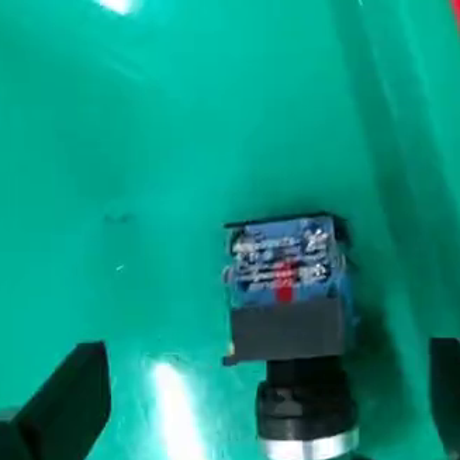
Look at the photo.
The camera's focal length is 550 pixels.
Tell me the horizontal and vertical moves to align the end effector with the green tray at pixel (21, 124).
Left 10.6 centimeters, up 5.9 centimeters
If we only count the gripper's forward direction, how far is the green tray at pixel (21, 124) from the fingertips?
About 7.0 centimeters
